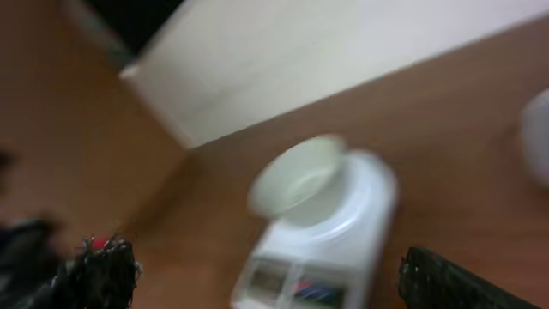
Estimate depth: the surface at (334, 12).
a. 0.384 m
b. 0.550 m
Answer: b
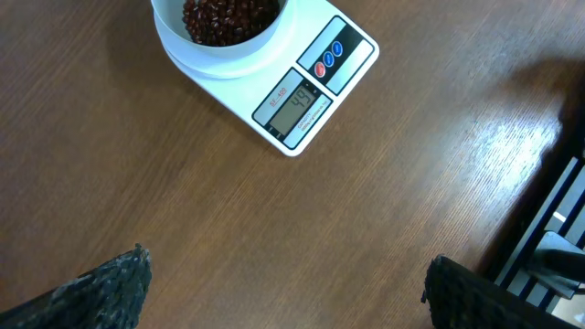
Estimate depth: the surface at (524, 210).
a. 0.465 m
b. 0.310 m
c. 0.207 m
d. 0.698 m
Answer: b
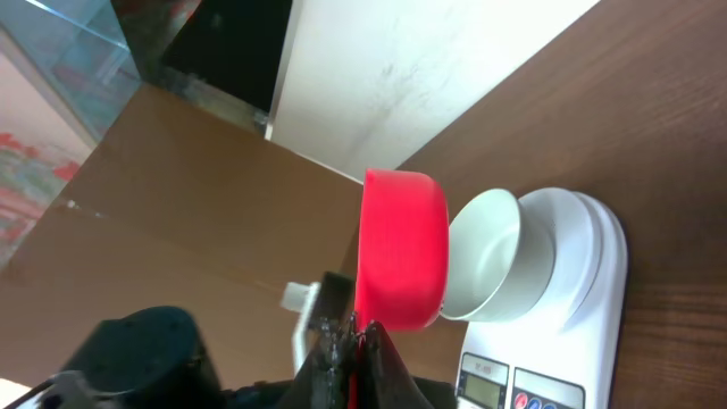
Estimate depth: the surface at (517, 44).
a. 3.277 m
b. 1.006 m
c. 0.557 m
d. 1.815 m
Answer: c
